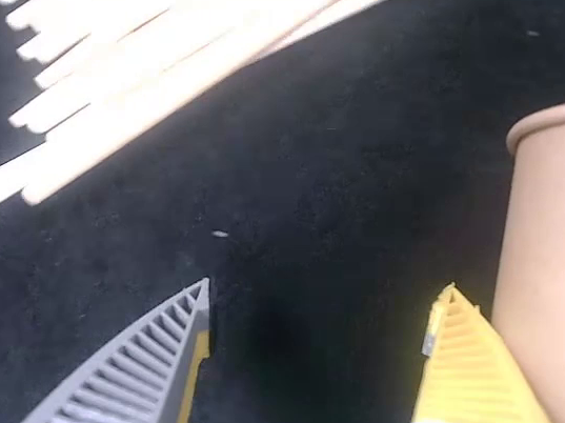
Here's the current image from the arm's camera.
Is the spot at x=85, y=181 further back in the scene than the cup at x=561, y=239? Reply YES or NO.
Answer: YES
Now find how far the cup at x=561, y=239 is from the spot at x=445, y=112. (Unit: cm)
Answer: 6 cm
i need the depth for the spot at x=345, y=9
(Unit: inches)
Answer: 6 in
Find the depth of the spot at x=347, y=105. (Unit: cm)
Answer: 15 cm
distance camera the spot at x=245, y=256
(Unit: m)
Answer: 0.14 m
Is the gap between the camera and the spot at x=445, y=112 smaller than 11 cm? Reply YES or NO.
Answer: NO
